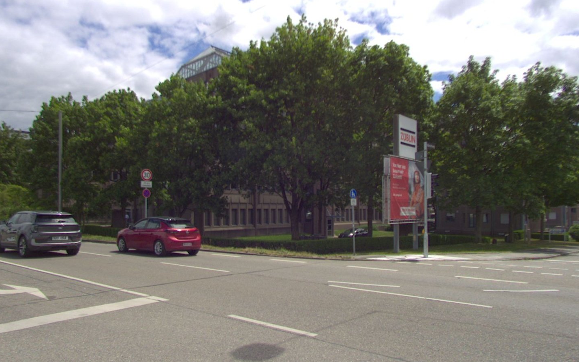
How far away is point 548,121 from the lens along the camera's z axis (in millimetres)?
23479

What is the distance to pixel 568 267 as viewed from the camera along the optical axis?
13323 mm

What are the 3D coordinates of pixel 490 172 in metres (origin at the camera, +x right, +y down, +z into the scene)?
(12.21, -0.46, 25.62)

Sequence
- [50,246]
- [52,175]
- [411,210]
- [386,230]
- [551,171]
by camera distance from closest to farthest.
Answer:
[50,246] → [411,210] → [551,171] → [52,175] → [386,230]

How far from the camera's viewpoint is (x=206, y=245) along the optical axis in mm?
14041

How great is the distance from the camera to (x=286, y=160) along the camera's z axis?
907 inches

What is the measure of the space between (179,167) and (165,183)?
214cm

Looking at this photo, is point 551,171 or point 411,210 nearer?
point 411,210

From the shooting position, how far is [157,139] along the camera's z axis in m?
26.0

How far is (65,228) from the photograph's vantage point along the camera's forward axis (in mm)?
12240

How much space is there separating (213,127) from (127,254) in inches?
522

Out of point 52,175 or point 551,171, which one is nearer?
point 551,171

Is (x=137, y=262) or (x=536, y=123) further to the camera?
(x=536, y=123)

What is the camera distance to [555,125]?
2335 cm

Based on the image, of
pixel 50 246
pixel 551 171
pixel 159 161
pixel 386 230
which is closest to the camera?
pixel 50 246

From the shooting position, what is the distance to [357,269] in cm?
1128

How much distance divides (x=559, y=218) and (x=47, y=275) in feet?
253

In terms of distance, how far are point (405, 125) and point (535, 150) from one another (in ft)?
24.6

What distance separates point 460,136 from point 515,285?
2246 cm

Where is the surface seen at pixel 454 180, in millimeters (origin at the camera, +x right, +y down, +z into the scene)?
(9836, 12, 24955)

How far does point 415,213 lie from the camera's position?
21609mm

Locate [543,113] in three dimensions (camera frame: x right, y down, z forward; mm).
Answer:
(13598, -3513, 22914)

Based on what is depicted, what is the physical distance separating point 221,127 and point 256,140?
475 centimetres
